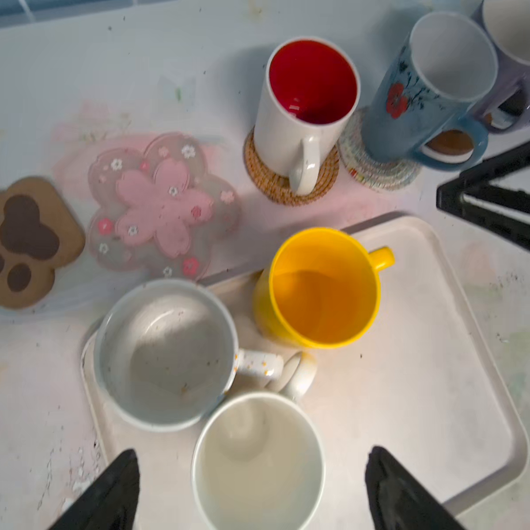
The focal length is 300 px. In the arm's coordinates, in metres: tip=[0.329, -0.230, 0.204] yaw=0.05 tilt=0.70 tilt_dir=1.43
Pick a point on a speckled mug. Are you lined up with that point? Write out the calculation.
Speckled mug: at (166, 353)
Going straight down, the gripper lands at: (230, 401)
Offset right in the image ~ -0.052 m
Offset up in the image ~ 0.028 m
Image right, in the arm's axes = (cos(yaw), sin(yaw)) = (cos(0.05), sin(0.05)) = (0.999, 0.050)
Image up, in the arm's axes = (-sin(yaw), cos(yaw)) = (-0.050, 0.999)
Move = offset right * image right + offset up * image up = -0.052 * (0.999, 0.050) + 0.028 * (-0.050, 0.999) = (-0.053, 0.025) m
New position = tip + move = (0.329, -0.230) + (-0.053, 0.025) = (0.276, -0.205) m
Length of the move = sqrt((-0.053)**2 + 0.025**2) = 0.059 m
Lined up (within 0.02 m)? 0.059 >= 0.02, so no
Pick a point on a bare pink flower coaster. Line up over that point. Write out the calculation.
Bare pink flower coaster: at (163, 206)
Going straight down, the gripper lands at: (230, 401)
Offset right in the image ~ -0.064 m
Offset up in the image ~ 0.163 m
Image right, in the arm's axes = (cos(yaw), sin(yaw)) = (cos(0.05), sin(0.05)) = (0.999, 0.050)
Image up, in the arm's axes = (-sin(yaw), cos(yaw)) = (-0.050, 0.999)
Move = offset right * image right + offset up * image up = -0.064 * (0.999, 0.050) + 0.163 * (-0.050, 0.999) = (-0.072, 0.160) m
New position = tip + move = (0.329, -0.230) + (-0.072, 0.160) = (0.257, -0.070) m
Length of the move = sqrt((-0.072)**2 + 0.160**2) = 0.175 m
Lined up before moving (within 0.02 m)? 0.175 >= 0.02, so no
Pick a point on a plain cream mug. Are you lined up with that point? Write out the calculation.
Plain cream mug: at (259, 463)
Going straight down, the gripper lands at: (230, 401)
Offset right in the image ~ 0.030 m
Offset up in the image ~ -0.057 m
Image right, in the arm's axes = (cos(yaw), sin(yaw)) = (cos(0.05), sin(0.05)) = (0.999, 0.050)
Image up, in the arm's axes = (-sin(yaw), cos(yaw)) = (-0.050, 0.999)
Move = offset right * image right + offset up * image up = 0.030 * (0.999, 0.050) + (-0.057) * (-0.050, 0.999) = (0.033, -0.055) m
New position = tip + move = (0.329, -0.230) + (0.033, -0.055) = (0.362, -0.285) m
Length of the move = sqrt(0.033**2 + (-0.055)**2) = 0.064 m
Lined up (within 0.02 m)? 0.064 >= 0.02, so no
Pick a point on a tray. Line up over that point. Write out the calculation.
Tray: at (434, 367)
Going straight down, the gripper lands at: (230, 401)
Offset right in the image ~ 0.220 m
Offset up in the image ~ 0.013 m
Image right, in the arm's axes = (cos(yaw), sin(yaw)) = (cos(0.05), sin(0.05)) = (0.999, 0.050)
Image up, in the arm's axes = (-sin(yaw), cos(yaw)) = (-0.050, 0.999)
Move = offset right * image right + offset up * image up = 0.220 * (0.999, 0.050) + 0.013 * (-0.050, 0.999) = (0.219, 0.024) m
New position = tip + move = (0.329, -0.230) + (0.219, 0.024) = (0.548, -0.206) m
Length of the move = sqrt(0.219**2 + 0.024**2) = 0.220 m
Lined up before moving (within 0.02 m)? 0.220 >= 0.02, so no
